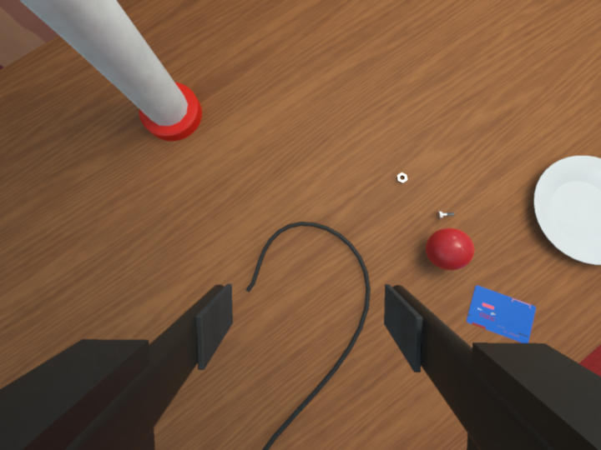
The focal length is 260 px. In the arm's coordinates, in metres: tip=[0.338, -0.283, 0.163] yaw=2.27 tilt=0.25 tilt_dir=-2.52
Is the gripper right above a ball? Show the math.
Ball: pixel (450, 248)
Where the gripper would land: (304, 279)
Offset right in the image ≈ 0.182 m
Offset up in the image ≈ 0.039 m
Image right, in the arm's axes = (cos(yaw), sin(yaw)) = (cos(2.27), sin(2.27)) = (-0.644, 0.765)
Image up, in the arm's axes = (-sin(yaw), cos(yaw)) = (-0.765, -0.644)
Move = offset right · image right + offset up · image up = 0.182 · (-0.644, 0.765) + 0.039 · (-0.765, -0.644) = (-0.147, 0.114) m
Target = tip + move = (0.338, -0.283) + (-0.147, 0.114) = (0.191, -0.169) m
Length of the move = √((-0.147)² + 0.114²) = 0.186 m
Lined up (within 0.02 m)? 0.186 ≥ 0.02, so no
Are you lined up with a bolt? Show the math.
Bolt: pixel (441, 214)
Where the gripper would land: (304, 279)
Offset right in the image ≈ 0.197 m
Offset up in the image ≈ 0.091 m
Image right, in the arm's axes = (cos(yaw), sin(yaw)) = (cos(2.27), sin(2.27)) = (-0.644, 0.765)
Image up, in the arm's axes = (-sin(yaw), cos(yaw)) = (-0.765, -0.644)
Move = offset right · image right + offset up · image up = 0.197 · (-0.644, 0.765) + 0.091 · (-0.765, -0.644) = (-0.196, 0.092) m
Target = tip + move = (0.338, -0.283) + (-0.196, 0.092) = (0.142, -0.191) m
Length of the move = √((-0.196)² + 0.092²) = 0.217 m
Lined up (within 0.02 m)? 0.217 ≥ 0.02, so no
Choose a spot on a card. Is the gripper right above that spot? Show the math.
Card: pixel (501, 314)
Where the gripper would land: (304, 279)
Offset right in the image ≈ 0.273 m
Offset up in the image ≈ -0.049 m
Image right, in the arm's axes = (cos(yaw), sin(yaw)) = (cos(2.27), sin(2.27)) = (-0.644, 0.765)
Image up, in the arm's axes = (-sin(yaw), cos(yaw)) = (-0.765, -0.644)
Move = offset right · image right + offset up · image up = 0.273 · (-0.644, 0.765) + (-0.049) · (-0.765, -0.644) = (-0.138, 0.240) m
Target = tip + move = (0.338, -0.283) + (-0.138, 0.240) = (0.200, -0.043) m
Length of the move = √((-0.138)² + 0.240²) = 0.277 m
Lined up (within 0.02 m)? 0.277 ≥ 0.02, so no
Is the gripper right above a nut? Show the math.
Nut: pixel (403, 176)
Where the gripper would land: (304, 279)
Offset right in the image ≈ 0.149 m
Offset up in the image ≈ 0.151 m
Image right, in the arm's axes = (cos(yaw), sin(yaw)) = (cos(2.27), sin(2.27)) = (-0.644, 0.765)
Image up, in the arm's axes = (-sin(yaw), cos(yaw)) = (-0.765, -0.644)
Move = offset right · image right + offset up · image up = 0.149 · (-0.644, 0.765) + 0.151 · (-0.765, -0.644) = (-0.211, 0.017) m
Target = tip + move = (0.338, -0.283) + (-0.211, 0.017) = (0.127, -0.266) m
Length of the move = √((-0.211)² + 0.017²) = 0.212 m
Lined up (within 0.02 m)? 0.212 ≥ 0.02, so no
